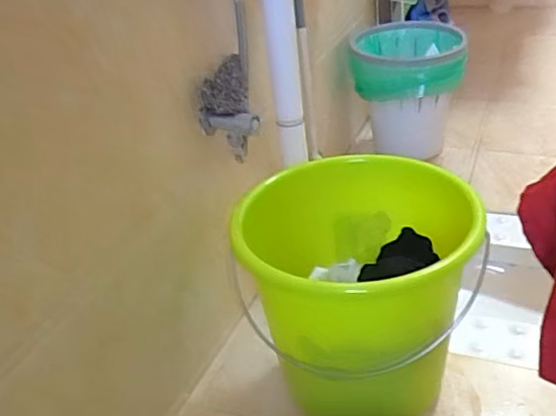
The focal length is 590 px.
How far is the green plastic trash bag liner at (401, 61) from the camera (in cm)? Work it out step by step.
Edge pixels: (348, 65), (467, 52)
Real size ≈ 26.5 cm
Size in the image = sqrt((467 - 348)^2 + (65 - 52)^2) = 120 px
Distance from the camera = focal length * real size / size in the image = 590 * 26.5 / 120 = 130.3 cm
